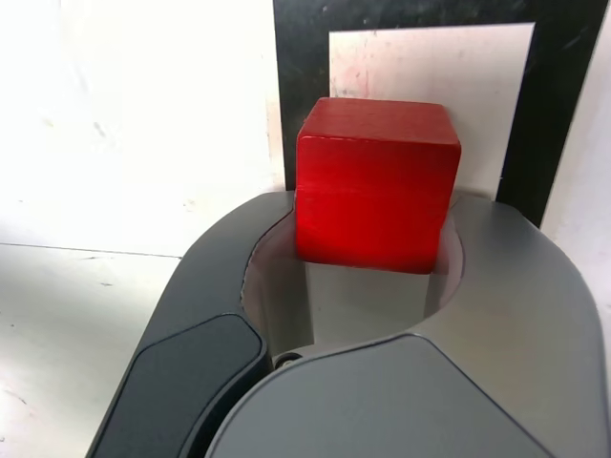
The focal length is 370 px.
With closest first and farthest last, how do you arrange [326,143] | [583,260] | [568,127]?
[326,143] < [568,127] < [583,260]

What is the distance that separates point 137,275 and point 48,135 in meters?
0.075

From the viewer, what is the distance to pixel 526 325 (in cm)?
6.4

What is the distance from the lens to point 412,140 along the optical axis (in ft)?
0.297

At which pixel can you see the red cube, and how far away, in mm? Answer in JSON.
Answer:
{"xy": [375, 186], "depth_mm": 96}

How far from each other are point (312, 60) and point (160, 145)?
0.070 meters

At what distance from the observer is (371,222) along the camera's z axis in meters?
0.101

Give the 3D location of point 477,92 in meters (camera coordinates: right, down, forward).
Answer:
(0.058, -0.045, 0.121)

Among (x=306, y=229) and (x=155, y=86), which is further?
(x=155, y=86)

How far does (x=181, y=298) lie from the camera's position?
8.2cm

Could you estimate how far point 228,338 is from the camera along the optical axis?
72mm

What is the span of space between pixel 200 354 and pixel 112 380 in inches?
8.33

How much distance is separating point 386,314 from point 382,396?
0.111 metres

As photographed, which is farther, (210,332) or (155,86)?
(155,86)

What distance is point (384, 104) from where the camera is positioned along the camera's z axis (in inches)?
4.61

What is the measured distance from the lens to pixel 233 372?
6.6 cm

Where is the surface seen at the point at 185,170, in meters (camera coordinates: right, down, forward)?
(-0.048, -0.025, 0.154)

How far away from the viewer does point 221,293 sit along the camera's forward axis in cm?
8.2
